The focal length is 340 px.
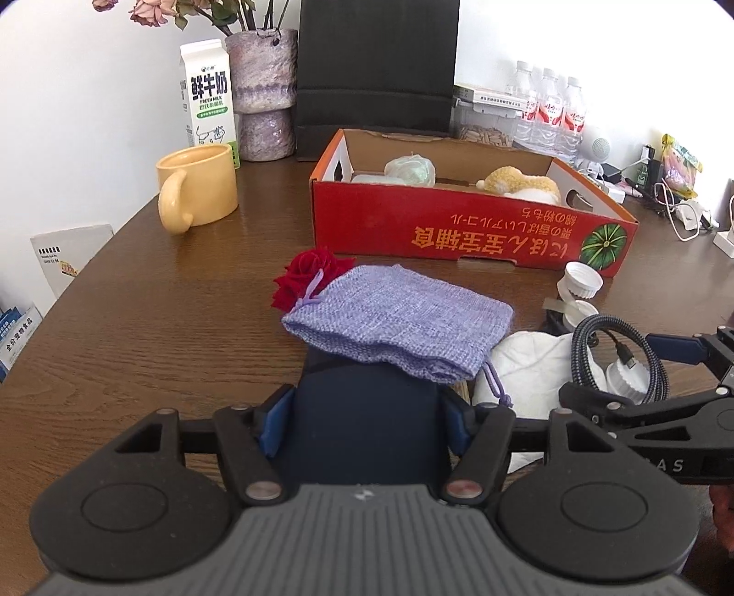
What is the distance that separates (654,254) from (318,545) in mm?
563

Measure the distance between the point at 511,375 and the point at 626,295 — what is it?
0.727 feet

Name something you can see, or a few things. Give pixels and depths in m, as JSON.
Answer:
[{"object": "yellow plush", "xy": [523, 184], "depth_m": 0.365}, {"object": "yellow mug", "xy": [202, 188], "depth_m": 0.331}, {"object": "purple woven pouch", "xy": [395, 321], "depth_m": 0.152}, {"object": "brown table", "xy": [138, 344], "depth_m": 0.215}, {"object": "red fabric rose", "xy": [308, 275], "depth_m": 0.216}]

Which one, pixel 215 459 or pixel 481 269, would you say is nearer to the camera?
pixel 215 459

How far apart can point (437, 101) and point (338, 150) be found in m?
0.230

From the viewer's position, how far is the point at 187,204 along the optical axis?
13.03 inches

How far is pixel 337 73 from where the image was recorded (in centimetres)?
45.8

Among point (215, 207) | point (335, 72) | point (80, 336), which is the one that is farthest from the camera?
point (335, 72)

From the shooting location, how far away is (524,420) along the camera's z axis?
0.096 meters

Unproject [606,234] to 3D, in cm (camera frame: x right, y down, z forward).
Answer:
(23.9, -7.1, 27.3)

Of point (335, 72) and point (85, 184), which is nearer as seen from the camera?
point (335, 72)

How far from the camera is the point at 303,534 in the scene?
1.84 inches

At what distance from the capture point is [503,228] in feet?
0.922

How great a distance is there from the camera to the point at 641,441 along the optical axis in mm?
98

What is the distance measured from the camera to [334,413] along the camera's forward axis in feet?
0.397

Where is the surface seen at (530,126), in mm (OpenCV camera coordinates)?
(327, -355, 552)

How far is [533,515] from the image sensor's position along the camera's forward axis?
47 mm

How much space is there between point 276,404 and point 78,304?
0.283 m
